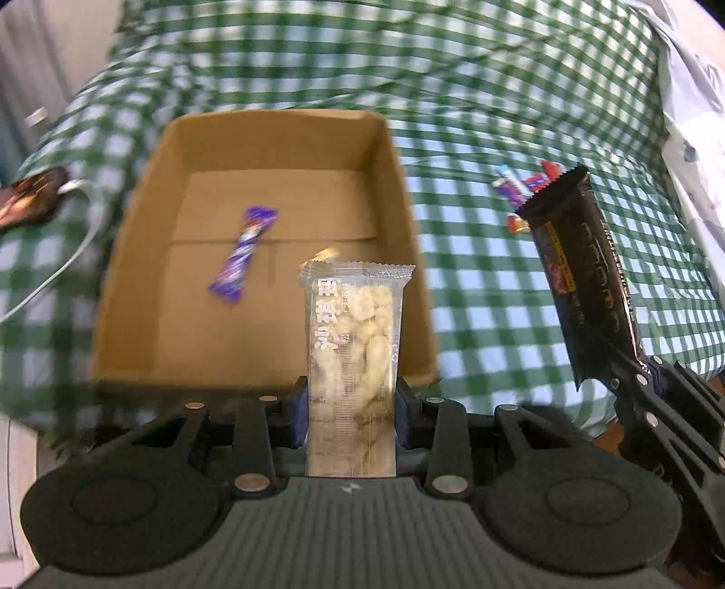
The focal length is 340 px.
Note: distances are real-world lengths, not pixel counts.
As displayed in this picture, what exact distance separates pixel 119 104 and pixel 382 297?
1.616ft

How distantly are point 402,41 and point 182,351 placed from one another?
629 mm

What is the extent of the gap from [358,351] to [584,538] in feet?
0.36

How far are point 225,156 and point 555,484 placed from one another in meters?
0.50

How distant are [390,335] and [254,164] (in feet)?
1.33

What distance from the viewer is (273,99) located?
1.825 feet

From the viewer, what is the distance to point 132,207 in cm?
28.1

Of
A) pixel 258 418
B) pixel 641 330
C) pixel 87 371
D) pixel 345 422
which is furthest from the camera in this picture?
pixel 641 330

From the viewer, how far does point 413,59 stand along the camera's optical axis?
503 millimetres

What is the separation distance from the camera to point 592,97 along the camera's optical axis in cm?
54.0

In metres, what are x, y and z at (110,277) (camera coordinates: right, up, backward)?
(-0.219, 0.022, -0.246)

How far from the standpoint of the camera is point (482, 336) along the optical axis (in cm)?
40.0

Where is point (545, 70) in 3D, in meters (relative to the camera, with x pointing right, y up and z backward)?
(0.420, 0.505, -0.512)

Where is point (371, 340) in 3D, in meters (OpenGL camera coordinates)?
(0.008, -0.016, -0.140)

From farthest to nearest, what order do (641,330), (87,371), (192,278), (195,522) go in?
(641,330) > (192,278) > (87,371) > (195,522)

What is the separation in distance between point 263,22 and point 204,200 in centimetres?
37.6

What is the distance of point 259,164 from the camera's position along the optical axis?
44.7cm

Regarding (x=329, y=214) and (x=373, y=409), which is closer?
(x=373, y=409)

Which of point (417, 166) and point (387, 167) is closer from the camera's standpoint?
point (387, 167)

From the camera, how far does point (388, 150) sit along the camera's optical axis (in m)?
0.38

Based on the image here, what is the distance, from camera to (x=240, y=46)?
0.47 metres

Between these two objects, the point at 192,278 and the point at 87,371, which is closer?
the point at 87,371

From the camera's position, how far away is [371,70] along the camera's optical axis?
51.6 centimetres
